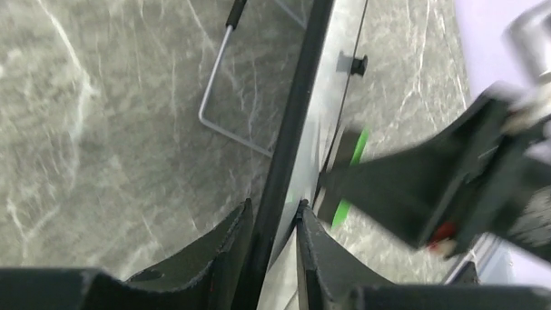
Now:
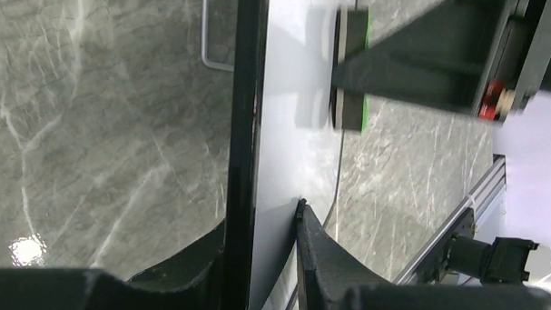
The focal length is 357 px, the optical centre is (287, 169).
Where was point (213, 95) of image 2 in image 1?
[199, 176]
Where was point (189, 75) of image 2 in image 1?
[175, 161]
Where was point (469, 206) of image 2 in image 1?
[470, 260]
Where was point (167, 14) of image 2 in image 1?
[155, 110]
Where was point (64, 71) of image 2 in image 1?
[64, 167]
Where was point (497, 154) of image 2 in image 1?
hidden
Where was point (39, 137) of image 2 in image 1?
[40, 226]
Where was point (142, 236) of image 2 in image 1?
out of view
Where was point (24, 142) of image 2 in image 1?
[27, 231]
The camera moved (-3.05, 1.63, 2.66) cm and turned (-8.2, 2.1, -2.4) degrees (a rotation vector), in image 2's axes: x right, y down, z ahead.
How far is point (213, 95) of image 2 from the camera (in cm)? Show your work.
Same point in image 1: (199, 176)
Lens distortion: small
With the camera's turn undone = (199, 176) rotated by (8.2, -2.1, 2.4) degrees = (185, 120)
Shift in x = 185 - 213 = -28 px
Pixels from centre = 185 - 287 = -102 px
Depth = (focal length * move right - pixels from centre * move ahead) / shift = (357 * (-3.05) - (-102) * 2.66) / (-28) = (-1088.85 - (-271.32)) / (-28) = -817.53 / (-28) = 29.2 cm
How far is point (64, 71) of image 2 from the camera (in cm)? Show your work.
Same point in image 1: (64, 167)
Lens distortion: small
With the camera's turn undone = (64, 167) rotated by (8.2, -2.1, 2.4) degrees = (44, 105)
Shift in y = 105 - 71 = 34 px
Pixels from centre = 105 - 169 = -64 px
Depth = (focal length * move down - pixels from centre * move ahead) / shift = (357 * 1.63 - (-64) * 2.66) / 34 = (581.91 - (-170.24)) / 34 = 752.15 / 34 = 22.1 cm
